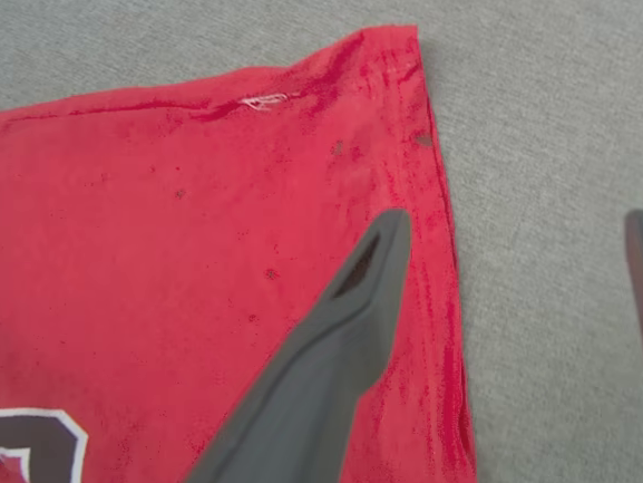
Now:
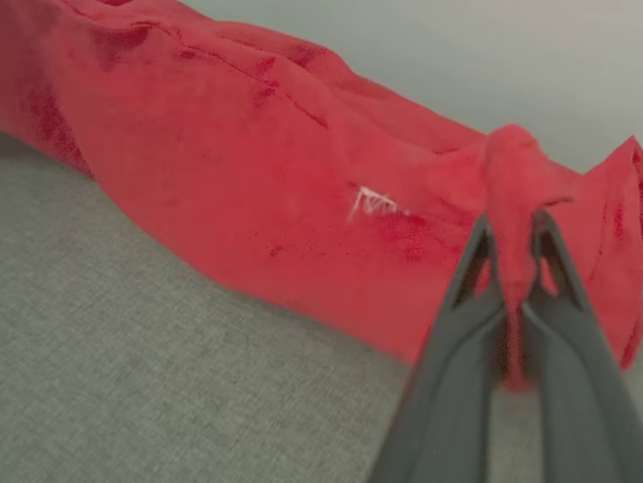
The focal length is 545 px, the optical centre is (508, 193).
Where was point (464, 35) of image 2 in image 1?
out of view
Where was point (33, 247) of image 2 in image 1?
out of view
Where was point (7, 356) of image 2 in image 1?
out of view
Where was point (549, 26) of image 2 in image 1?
out of view
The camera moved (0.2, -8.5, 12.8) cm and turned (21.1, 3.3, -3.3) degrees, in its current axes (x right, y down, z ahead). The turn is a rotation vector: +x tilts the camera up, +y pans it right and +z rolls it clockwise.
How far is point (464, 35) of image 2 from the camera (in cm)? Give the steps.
Match in image 1: out of view, so can't triangulate
Depth by eye ≈ 39.4 cm
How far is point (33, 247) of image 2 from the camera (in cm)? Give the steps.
Match in image 1: out of view, so can't triangulate
Depth by eye ≈ 21.9 cm
